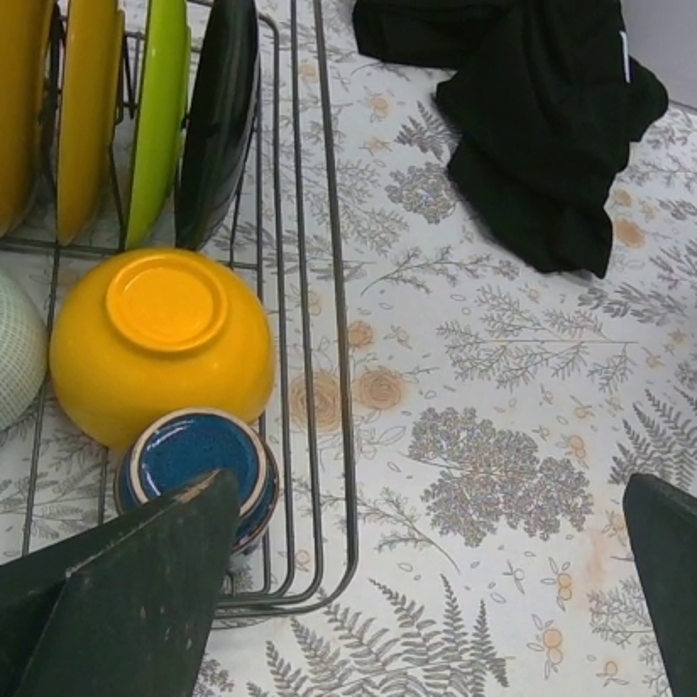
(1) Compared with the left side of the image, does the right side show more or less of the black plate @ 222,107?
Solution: Less.
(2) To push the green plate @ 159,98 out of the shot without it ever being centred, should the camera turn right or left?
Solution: Right.
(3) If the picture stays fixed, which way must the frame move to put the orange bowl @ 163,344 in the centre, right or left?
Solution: Left.
